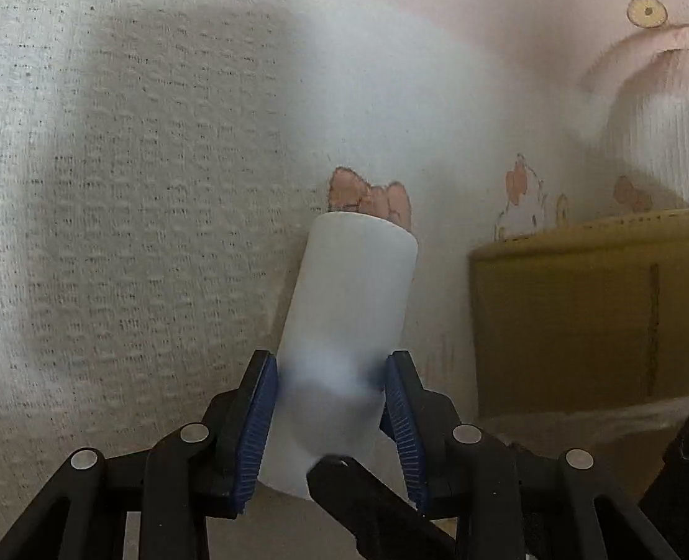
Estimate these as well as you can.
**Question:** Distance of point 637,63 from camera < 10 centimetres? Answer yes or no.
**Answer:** no

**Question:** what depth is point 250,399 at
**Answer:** 9.1 centimetres

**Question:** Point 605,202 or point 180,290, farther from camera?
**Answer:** point 605,202

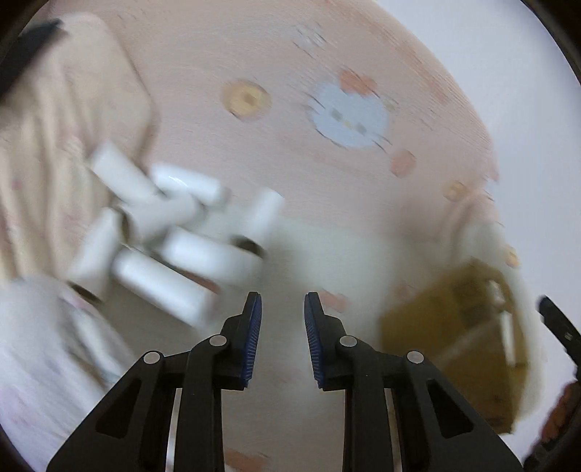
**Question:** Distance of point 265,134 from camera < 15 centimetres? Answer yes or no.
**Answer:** no

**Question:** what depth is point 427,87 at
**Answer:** 31.2 centimetres

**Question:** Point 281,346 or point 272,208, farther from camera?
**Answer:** point 272,208

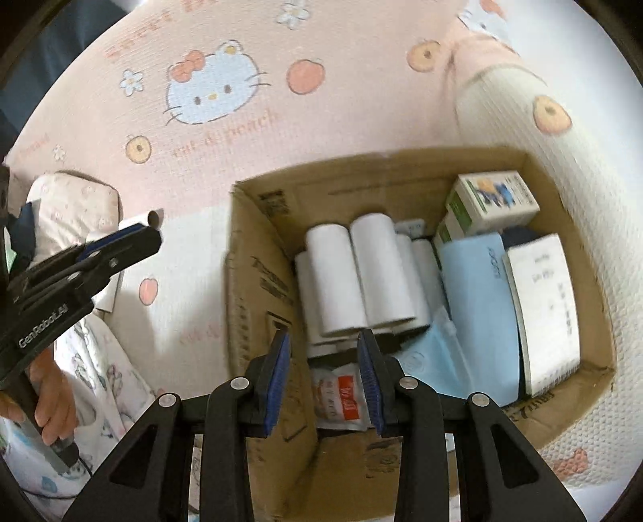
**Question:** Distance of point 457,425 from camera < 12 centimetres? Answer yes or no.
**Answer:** yes

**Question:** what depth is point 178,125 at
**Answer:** 35.2 centimetres

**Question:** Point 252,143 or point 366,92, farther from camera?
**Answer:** point 252,143

